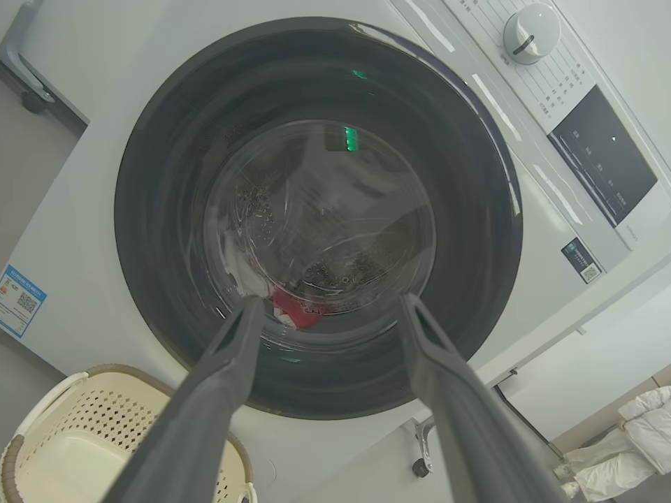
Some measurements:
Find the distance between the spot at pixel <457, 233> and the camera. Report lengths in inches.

14.0 inches

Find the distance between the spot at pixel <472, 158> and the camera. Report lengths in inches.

12.5 inches

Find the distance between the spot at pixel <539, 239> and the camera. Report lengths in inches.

14.7 inches

